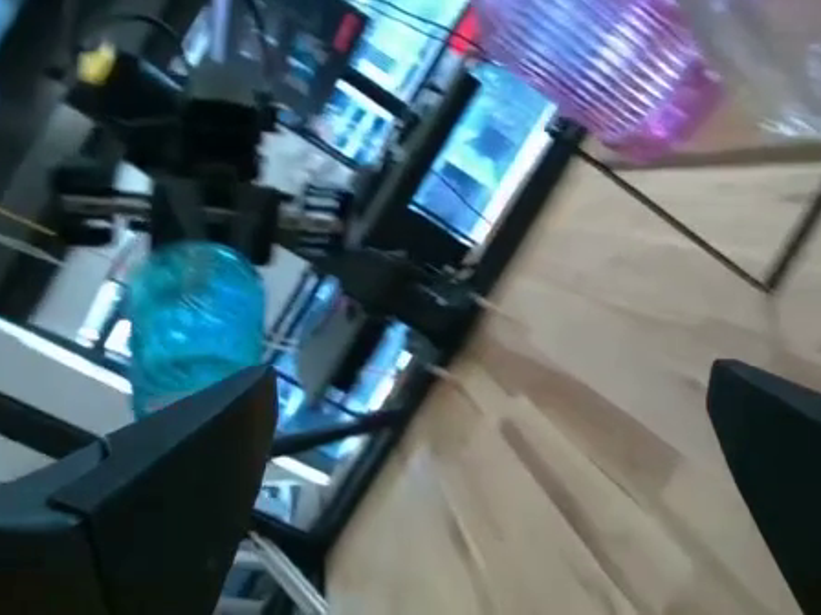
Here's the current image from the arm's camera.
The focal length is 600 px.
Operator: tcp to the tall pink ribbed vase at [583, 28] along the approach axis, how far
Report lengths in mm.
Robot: 169
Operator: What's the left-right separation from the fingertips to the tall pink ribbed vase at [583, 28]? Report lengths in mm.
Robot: 48 to the right
